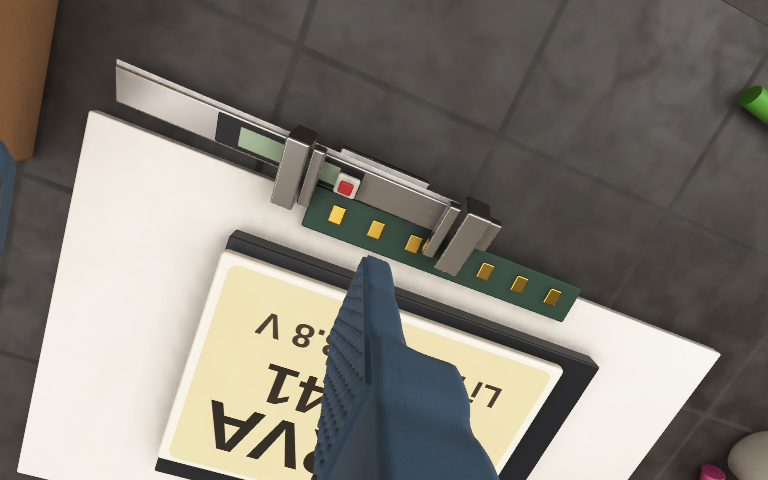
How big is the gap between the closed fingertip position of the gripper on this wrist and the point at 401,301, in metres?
0.226

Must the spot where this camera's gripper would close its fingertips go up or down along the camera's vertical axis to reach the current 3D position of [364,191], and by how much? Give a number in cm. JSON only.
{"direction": "up", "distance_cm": 5.8}

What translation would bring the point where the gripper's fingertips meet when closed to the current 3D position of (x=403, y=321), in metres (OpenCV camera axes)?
(0.030, 0.051, 0.214)

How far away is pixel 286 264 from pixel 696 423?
0.489 m

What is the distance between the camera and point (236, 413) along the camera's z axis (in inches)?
14.83

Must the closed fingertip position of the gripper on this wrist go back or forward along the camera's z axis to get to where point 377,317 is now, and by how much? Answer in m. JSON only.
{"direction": "back", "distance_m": 0.044}

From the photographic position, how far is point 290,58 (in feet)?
1.083

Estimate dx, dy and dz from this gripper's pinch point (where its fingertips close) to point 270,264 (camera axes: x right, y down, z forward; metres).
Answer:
(-0.079, 0.002, 0.198)

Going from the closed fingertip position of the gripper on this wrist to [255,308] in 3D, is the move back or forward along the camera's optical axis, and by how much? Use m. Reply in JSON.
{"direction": "forward", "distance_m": 0.202}

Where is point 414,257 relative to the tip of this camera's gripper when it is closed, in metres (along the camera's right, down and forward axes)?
(0.040, -0.003, 0.223)

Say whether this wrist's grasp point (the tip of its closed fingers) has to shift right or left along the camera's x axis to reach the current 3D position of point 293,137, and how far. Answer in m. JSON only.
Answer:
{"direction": "left", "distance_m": 0.050}

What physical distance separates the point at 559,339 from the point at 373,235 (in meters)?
0.214

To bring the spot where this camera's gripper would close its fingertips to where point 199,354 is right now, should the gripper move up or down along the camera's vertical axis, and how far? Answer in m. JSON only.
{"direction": "down", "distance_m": 0.079}

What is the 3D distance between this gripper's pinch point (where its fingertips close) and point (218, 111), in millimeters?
236

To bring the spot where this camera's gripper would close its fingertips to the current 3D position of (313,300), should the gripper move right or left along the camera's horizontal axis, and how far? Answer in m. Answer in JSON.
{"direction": "left", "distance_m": 0.045}

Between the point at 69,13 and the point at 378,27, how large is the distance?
0.758ft

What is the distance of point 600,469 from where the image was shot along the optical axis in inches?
18.34

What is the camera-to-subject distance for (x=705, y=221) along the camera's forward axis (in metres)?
0.394

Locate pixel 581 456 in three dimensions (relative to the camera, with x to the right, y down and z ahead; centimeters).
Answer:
(21.7, 23.8, 45.8)

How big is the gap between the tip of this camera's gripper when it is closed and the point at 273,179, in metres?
0.232
